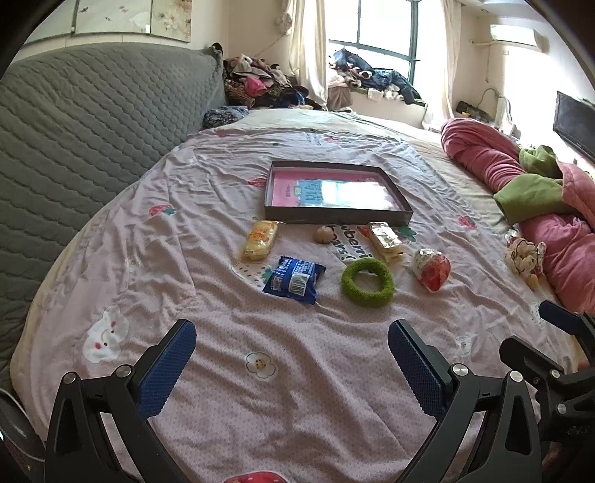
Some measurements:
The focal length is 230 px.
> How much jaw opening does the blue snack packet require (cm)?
5.9
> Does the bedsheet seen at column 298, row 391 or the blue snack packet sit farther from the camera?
blue snack packet
